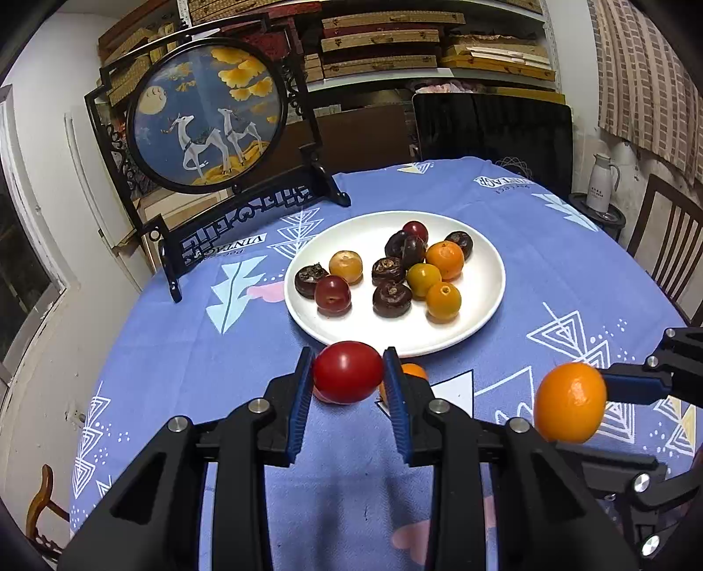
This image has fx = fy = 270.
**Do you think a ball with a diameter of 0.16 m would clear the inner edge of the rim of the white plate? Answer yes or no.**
Yes.

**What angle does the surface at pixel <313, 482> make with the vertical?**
90 deg.

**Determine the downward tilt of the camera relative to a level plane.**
40 deg.

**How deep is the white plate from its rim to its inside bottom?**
0.03 m.

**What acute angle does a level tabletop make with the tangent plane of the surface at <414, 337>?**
1 deg.

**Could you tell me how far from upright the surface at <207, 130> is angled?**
2 deg.

